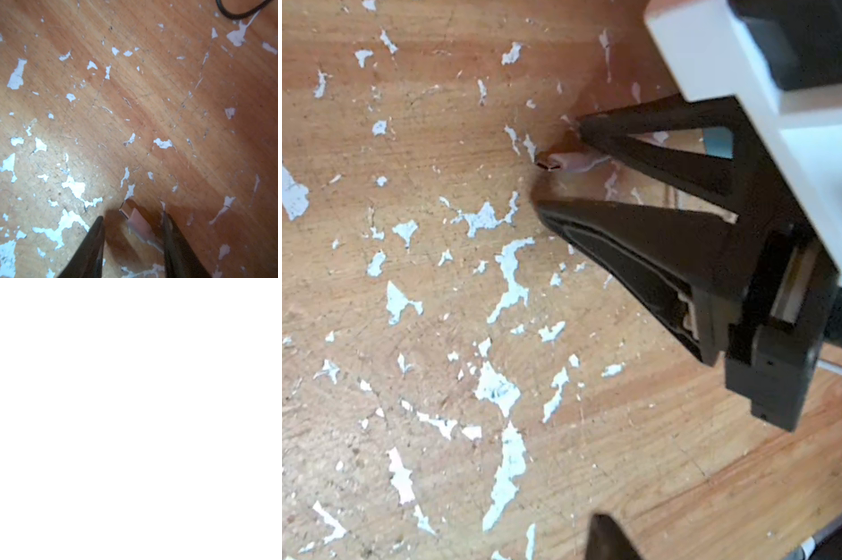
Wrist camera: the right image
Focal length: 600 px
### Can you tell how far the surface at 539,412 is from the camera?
Around 260mm.

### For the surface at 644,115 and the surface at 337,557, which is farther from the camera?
The surface at 644,115.

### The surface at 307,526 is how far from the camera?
Around 194mm.

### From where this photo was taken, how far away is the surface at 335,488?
Around 199mm.

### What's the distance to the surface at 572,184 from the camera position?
Around 259mm.

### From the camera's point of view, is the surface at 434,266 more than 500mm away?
No.

